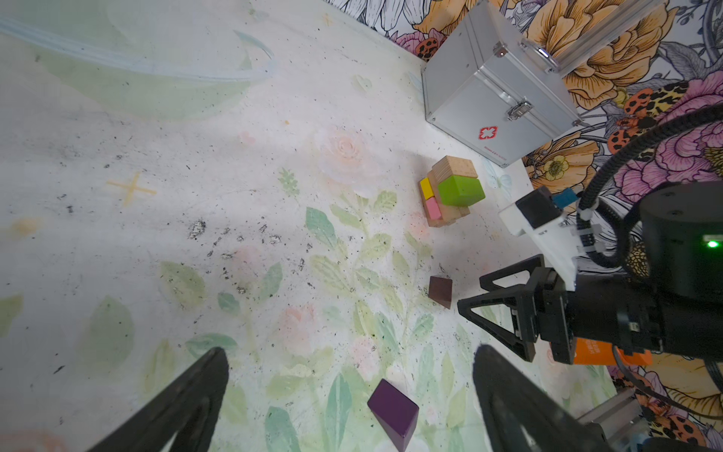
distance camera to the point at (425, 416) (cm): 27.5
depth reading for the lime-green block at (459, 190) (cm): 33.9
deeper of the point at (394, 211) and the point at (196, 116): point at (394, 211)
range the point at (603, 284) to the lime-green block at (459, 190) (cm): 16.5
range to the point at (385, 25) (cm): 57.9
